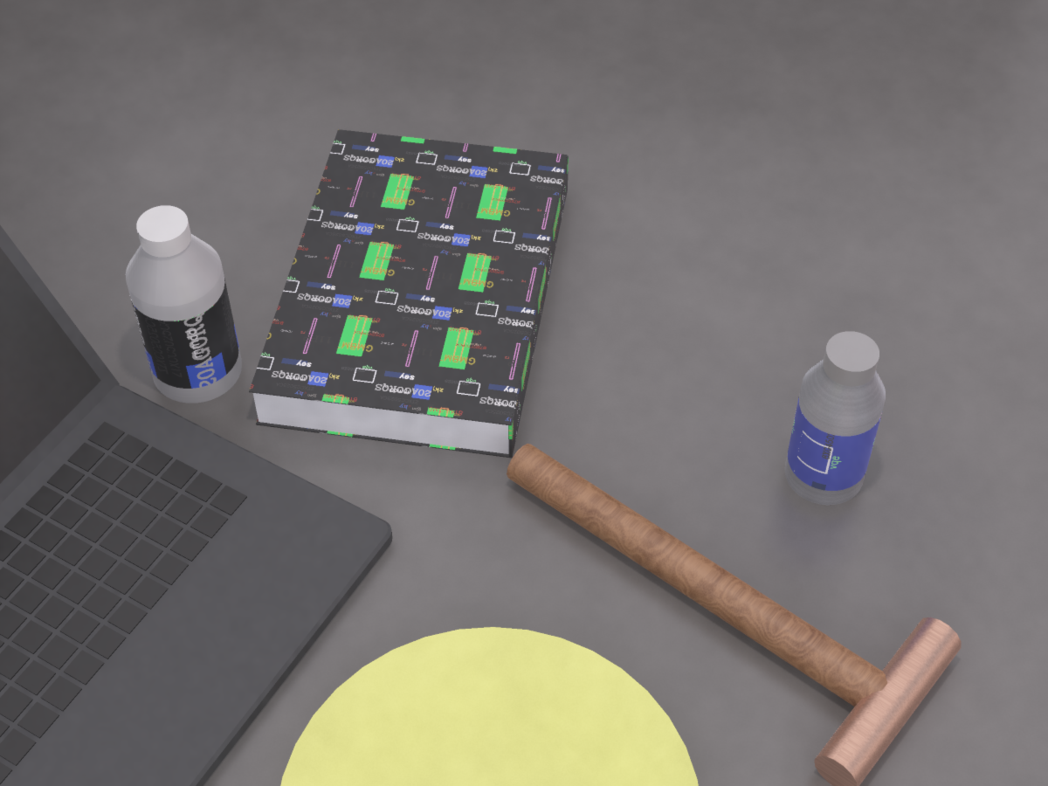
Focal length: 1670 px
> What is the depth value of the book near (416, 294)?
Roughly 1.082 m.
> What's the range from the camera to the bottle near (836, 421)?
Around 0.956 m.
> Tell me the distance between the bottle near (836, 421) and the hammer near (761, 619).
approx 0.121 m
> From where this photo was taken, how far away is the point at (513, 462)?
About 1.012 m from the camera.
> In this picture, how far from the camera is the hammer near (761, 619)?
About 0.941 m from the camera.
> Is the point at (1024, 235) in front of the point at (640, 760), as seen from the camera? Answer yes or no.
No.
> Estimate how far from the lens the point at (791, 677) is.
0.945 m.
